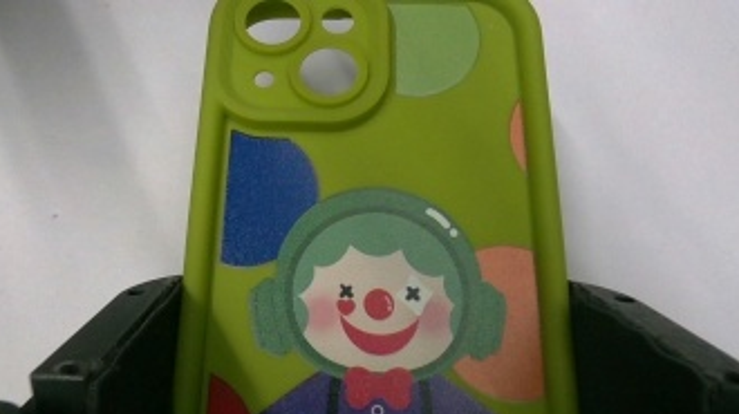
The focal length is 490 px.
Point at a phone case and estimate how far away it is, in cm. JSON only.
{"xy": [377, 397], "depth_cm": 7.9}
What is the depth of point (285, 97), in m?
0.092
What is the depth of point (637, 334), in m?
0.067
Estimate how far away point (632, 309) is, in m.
0.074
